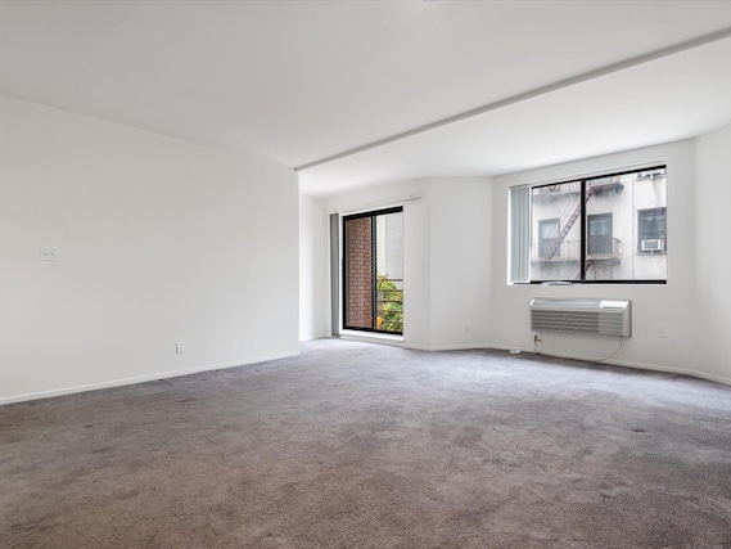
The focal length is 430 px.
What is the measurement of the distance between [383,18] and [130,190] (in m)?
3.13

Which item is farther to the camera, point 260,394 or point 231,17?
point 260,394

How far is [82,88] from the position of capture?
3.55 m

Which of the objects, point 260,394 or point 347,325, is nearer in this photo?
point 260,394

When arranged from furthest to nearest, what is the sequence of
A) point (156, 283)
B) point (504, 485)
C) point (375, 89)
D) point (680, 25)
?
point (156, 283) → point (375, 89) → point (680, 25) → point (504, 485)

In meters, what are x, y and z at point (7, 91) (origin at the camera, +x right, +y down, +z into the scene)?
(-2.92, -1.49, 3.64)

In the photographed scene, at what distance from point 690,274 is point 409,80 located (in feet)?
12.4

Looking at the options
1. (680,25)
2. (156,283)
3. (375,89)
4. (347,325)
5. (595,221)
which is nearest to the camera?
(680,25)

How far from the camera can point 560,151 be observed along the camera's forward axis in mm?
5066

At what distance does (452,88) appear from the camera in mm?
3470

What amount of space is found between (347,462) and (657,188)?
16.0ft

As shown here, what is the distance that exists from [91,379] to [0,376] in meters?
0.66

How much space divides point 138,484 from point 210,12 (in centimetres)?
257

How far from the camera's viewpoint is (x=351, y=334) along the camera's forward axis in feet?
24.6

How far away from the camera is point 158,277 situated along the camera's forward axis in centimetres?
458

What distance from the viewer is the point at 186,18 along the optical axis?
2585mm

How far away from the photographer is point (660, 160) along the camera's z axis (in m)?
4.81

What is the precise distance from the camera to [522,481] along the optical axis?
7.04ft

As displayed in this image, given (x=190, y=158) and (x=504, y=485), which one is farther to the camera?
(x=190, y=158)

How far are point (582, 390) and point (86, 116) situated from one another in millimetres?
5248

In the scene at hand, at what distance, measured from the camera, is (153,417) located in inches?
130

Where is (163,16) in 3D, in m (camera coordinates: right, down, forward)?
(-1.17, -1.50, 2.57)

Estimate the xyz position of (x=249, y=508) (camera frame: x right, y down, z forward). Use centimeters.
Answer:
(-51, 103, 194)
